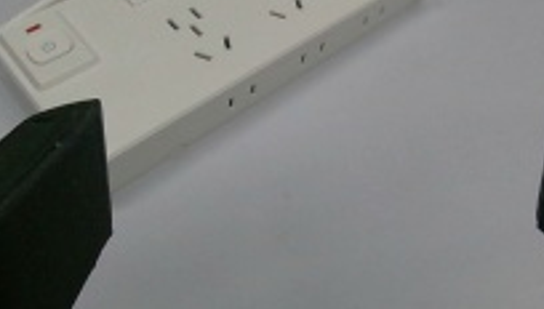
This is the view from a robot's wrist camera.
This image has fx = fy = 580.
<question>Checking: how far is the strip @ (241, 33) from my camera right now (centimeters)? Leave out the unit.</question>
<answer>26.5</answer>
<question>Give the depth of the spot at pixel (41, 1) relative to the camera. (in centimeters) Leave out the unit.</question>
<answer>28.1</answer>
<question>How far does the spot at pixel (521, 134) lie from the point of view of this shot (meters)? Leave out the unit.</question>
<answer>0.278</answer>
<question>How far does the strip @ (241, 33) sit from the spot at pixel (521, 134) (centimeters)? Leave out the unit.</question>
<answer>14.3</answer>
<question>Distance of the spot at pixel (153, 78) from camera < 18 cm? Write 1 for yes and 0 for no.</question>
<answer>0</answer>
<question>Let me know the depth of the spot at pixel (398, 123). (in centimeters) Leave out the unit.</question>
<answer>27.6</answer>
